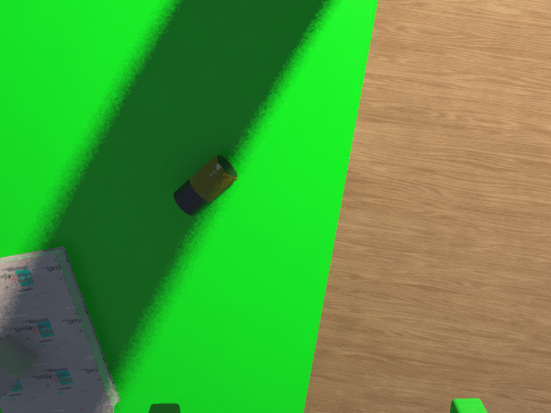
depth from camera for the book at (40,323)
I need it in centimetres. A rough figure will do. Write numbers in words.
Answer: forty-five centimetres
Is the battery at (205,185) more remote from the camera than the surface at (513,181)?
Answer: no
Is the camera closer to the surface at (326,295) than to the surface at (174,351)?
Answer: no
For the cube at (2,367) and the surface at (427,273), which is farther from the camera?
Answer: the surface at (427,273)
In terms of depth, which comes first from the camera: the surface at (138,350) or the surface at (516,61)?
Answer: the surface at (138,350)
